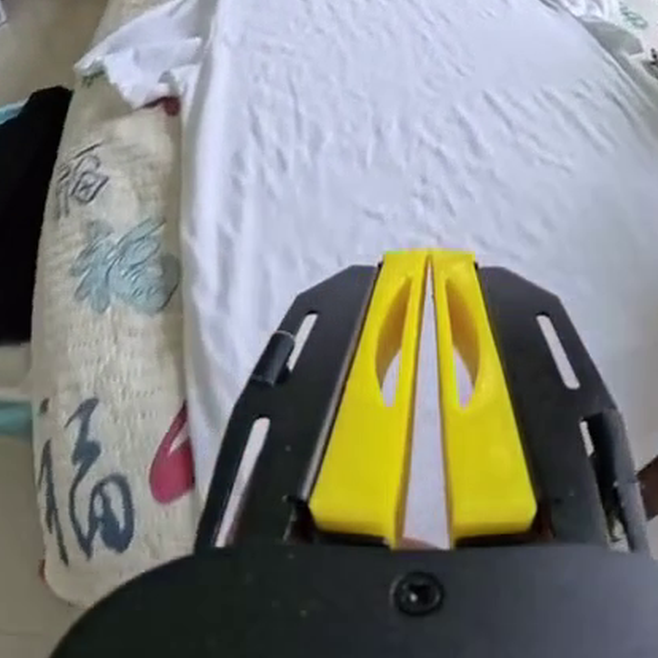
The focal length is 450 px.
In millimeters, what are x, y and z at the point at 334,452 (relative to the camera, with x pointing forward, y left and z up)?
(76, 0, -21)

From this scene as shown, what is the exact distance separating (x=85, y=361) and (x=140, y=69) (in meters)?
0.284

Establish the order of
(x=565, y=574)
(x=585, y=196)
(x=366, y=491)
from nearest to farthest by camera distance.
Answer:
1. (x=565, y=574)
2. (x=366, y=491)
3. (x=585, y=196)

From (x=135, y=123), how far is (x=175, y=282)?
0.564ft

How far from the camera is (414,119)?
34.1cm

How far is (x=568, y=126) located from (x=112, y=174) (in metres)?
0.411

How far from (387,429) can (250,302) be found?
213 mm

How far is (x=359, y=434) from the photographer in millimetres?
78

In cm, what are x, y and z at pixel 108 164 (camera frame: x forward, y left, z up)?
(34.6, 19.4, 12.9)

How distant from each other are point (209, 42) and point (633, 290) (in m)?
0.451

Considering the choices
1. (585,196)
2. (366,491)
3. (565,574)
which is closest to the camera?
(565,574)

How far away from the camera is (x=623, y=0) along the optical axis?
1.558 ft

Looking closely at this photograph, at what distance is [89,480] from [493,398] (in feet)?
0.866

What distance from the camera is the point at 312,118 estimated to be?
1.121ft

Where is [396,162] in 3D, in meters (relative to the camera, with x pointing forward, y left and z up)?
(0.324, -0.050, 0.127)

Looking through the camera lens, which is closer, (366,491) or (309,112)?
(366,491)

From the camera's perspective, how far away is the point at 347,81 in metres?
0.360

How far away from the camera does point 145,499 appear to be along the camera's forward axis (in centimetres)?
24.6

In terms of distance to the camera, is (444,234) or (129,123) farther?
(129,123)

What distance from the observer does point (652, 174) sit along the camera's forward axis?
323 millimetres

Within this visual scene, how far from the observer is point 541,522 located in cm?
6.2

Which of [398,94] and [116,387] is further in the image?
[398,94]

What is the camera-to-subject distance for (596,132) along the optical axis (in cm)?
34.0
